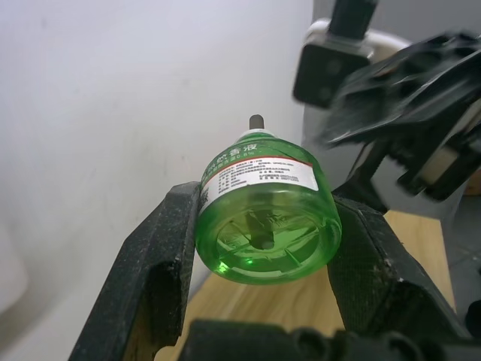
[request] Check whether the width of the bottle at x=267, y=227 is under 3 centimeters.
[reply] No
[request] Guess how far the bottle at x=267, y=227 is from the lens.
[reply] Maybe 0.078 meters.
